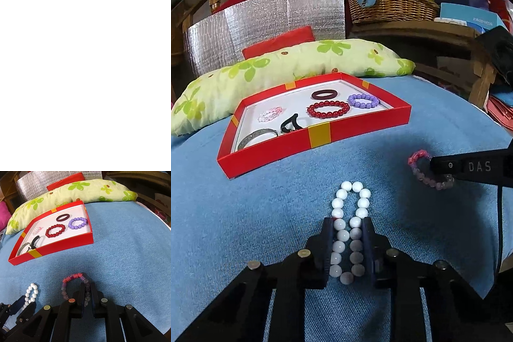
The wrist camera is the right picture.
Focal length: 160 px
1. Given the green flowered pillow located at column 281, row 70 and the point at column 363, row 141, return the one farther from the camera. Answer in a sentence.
Comparing the point at column 363, row 141 and the green flowered pillow located at column 281, row 70, the more distant object is the green flowered pillow located at column 281, row 70.
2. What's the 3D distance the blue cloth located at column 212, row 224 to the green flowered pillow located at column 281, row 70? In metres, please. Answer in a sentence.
Taking depth into account, the blue cloth located at column 212, row 224 and the green flowered pillow located at column 281, row 70 are 0.372 m apart.
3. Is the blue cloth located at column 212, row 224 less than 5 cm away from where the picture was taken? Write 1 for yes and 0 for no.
0
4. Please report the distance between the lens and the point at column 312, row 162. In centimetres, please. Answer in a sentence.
The point at column 312, row 162 lies at roughly 17.6 cm from the camera.
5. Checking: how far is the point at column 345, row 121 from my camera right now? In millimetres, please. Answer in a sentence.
Along the camera's viewing axis, the point at column 345, row 121 is 182 mm out.
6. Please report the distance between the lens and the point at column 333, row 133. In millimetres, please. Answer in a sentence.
From where the picture was taken, the point at column 333, row 133 is about 190 mm away.
